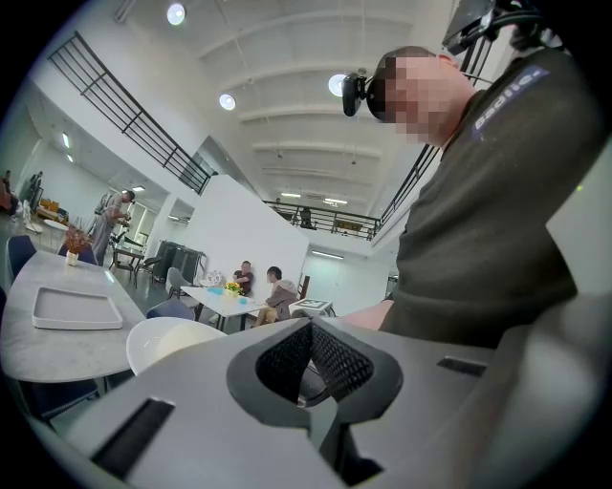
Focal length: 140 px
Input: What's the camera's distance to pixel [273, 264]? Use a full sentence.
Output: The image puts pixel [273, 264] at a depth of 292 centimeters.
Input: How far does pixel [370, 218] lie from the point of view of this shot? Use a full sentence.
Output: The depth of pixel [370, 218] is 444 centimeters.
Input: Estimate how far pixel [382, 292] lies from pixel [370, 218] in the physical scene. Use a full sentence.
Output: Going straight from pixel [370, 218] to pixel [382, 292] covers 263 centimeters.
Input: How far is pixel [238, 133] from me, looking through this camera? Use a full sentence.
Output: The camera sees pixel [238, 133] at a depth of 435 centimeters.
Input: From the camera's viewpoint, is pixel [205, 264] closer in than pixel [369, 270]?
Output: Yes.
